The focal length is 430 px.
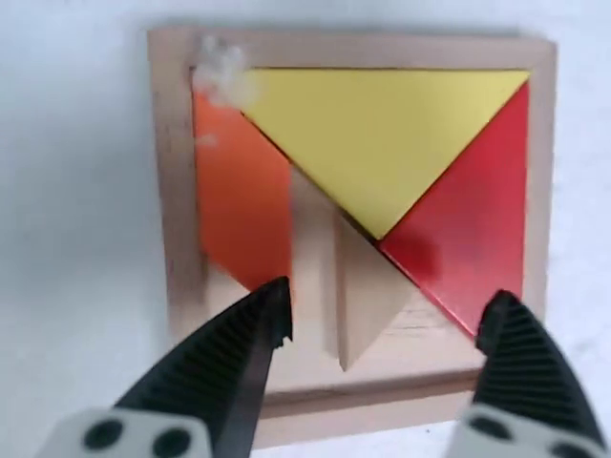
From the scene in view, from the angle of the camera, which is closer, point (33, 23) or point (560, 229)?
point (33, 23)

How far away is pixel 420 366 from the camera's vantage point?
0.14 meters

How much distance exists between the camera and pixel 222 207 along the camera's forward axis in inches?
4.57

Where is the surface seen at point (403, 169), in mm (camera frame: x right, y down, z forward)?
(25, -17, 122)

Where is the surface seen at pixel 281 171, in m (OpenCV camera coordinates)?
(-0.009, -0.016, 0.117)

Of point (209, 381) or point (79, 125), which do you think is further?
point (79, 125)

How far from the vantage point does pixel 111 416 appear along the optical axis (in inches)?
2.97

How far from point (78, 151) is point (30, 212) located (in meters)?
0.02

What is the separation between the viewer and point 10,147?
0.11 meters

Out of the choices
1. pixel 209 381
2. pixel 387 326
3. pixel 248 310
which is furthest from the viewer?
pixel 387 326

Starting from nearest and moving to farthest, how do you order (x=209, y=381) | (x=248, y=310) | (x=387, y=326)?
(x=209, y=381)
(x=248, y=310)
(x=387, y=326)

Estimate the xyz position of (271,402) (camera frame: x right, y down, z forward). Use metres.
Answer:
(-0.014, 0.053, 0.132)

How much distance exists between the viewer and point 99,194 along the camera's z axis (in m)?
0.12

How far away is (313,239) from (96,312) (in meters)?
0.06

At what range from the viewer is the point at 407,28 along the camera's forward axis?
0.12 meters

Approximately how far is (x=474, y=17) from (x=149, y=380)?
5.09 inches

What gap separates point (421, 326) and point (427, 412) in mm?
27

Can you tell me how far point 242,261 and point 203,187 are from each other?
2.3cm

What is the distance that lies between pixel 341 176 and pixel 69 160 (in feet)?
0.24

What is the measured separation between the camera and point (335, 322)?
13.3 cm

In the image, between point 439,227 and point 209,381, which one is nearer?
point 209,381

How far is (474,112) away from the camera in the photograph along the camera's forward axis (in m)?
0.12

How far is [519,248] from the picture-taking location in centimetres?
13.3
